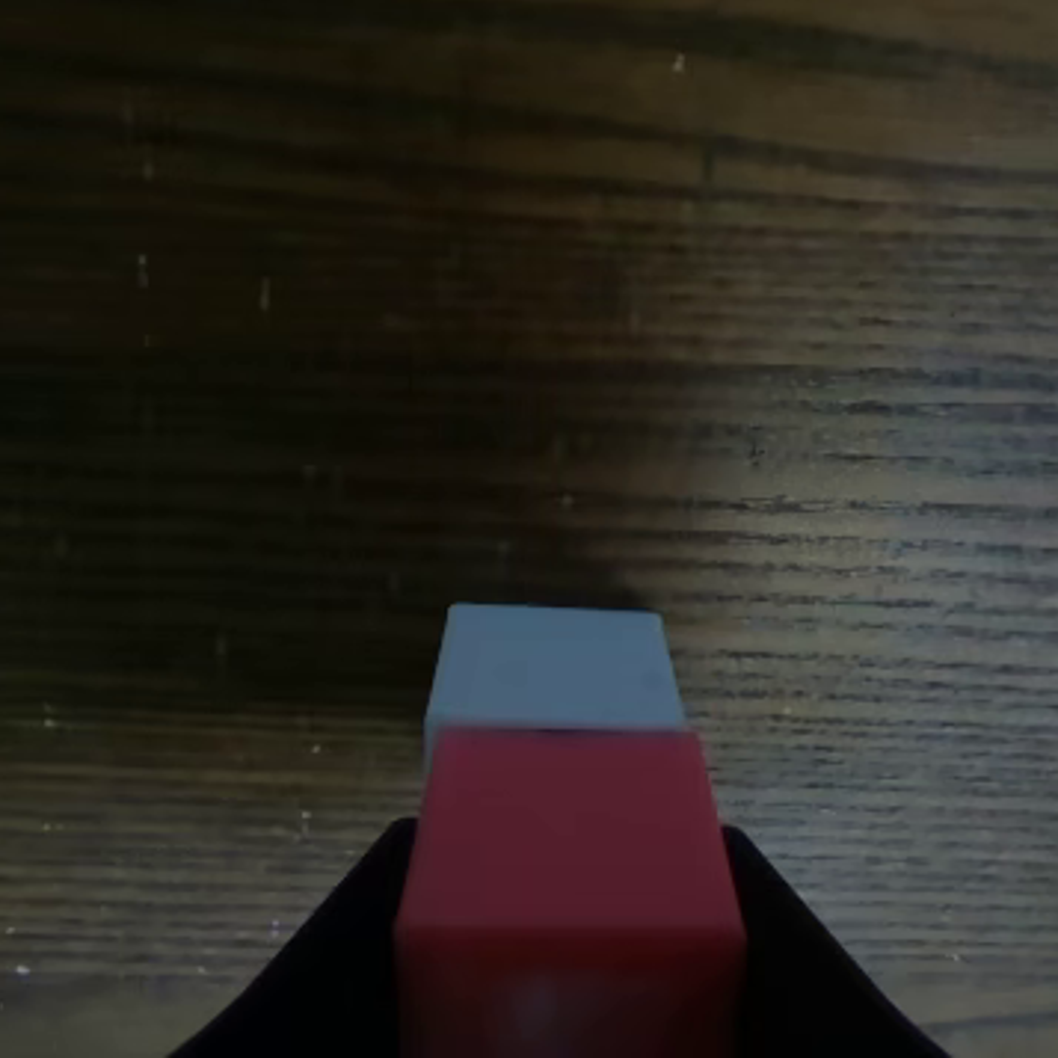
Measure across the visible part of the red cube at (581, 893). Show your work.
Physical span ≈ 2.6 cm
Edge pixels: (404, 893), (733, 893)
Apparent span = 733 − 404 = 329 px
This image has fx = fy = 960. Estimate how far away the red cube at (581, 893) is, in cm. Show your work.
Depth = focal length × physical span ÷ apparent span = 960 × 2.6 ÷ 329 = 7.6 cm
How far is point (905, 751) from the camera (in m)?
0.127
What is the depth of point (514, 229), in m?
0.103
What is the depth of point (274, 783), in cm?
12.5
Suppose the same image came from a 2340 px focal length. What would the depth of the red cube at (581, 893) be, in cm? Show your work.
Depth = focal length × physical span ÷ apparent span = 2340 × 2.6 ÷ 329 = 18.5 cm
